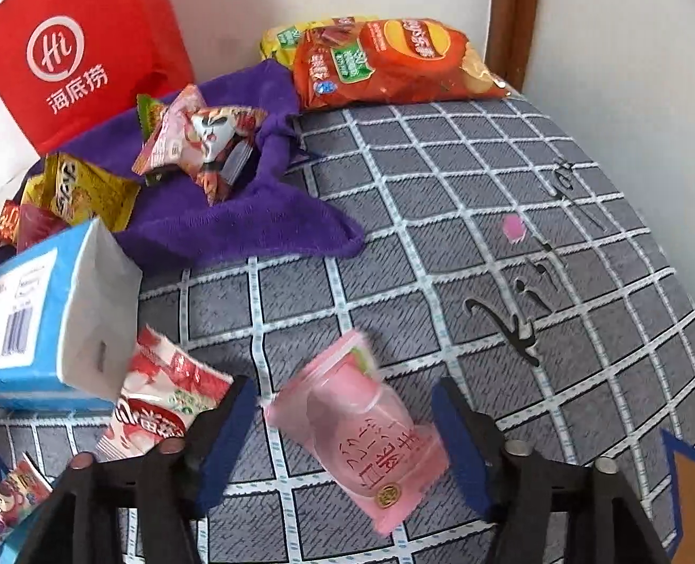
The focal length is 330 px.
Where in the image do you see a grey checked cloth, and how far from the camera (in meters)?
(471, 202), 0.190 meters

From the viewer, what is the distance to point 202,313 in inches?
6.38

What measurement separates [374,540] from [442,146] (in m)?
0.247

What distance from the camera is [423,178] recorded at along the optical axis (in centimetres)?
20.3

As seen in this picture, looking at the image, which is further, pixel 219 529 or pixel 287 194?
pixel 287 194

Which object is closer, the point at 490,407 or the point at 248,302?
the point at 490,407

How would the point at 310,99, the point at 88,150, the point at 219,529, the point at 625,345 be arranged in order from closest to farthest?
the point at 219,529 → the point at 625,345 → the point at 310,99 → the point at 88,150

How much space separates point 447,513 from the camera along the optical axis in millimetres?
102

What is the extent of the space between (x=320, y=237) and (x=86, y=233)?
12.5cm

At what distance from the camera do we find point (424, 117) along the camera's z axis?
0.247 m

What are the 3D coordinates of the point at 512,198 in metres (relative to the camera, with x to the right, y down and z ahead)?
(0.109, -0.056, 0.193)

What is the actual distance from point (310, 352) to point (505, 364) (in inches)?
3.58

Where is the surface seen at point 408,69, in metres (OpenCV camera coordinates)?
(0.053, -0.186, 0.238)

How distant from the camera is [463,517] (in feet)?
0.329

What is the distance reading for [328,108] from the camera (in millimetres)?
251

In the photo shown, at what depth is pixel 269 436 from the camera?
12.8 centimetres

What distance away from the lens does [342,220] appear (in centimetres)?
17.9

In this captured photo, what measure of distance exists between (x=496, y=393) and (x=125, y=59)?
16.71 inches
